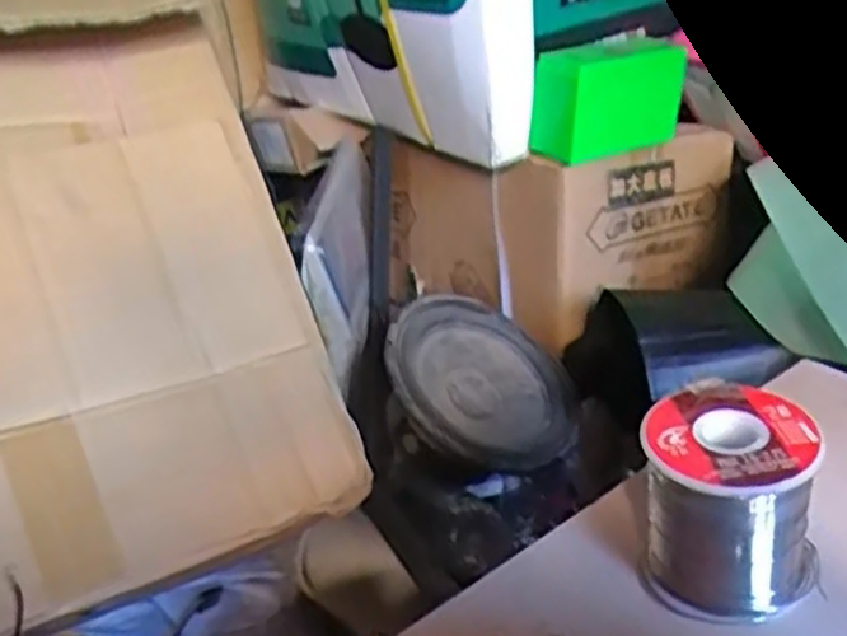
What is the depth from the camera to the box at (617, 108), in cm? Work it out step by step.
Opposite edges: (533, 100), (681, 100)
True size parallel to the image plane ≈ 14.9 cm
Apparent size = 681 − 533 = 148 px
Focal length ≈ 880 px
Depth = focal length × true size / apparent size = 880 × 14.9 / 148 = 88.6 cm
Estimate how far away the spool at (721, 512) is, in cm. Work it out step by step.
Opposite edges: (728, 382), (728, 616)
True size parallel to the image plane ≈ 9.0 cm
Apparent size = 616 − 382 = 234 px
Depth = focal length × true size / apparent size = 880 × 9.0 / 234 = 33.8 cm
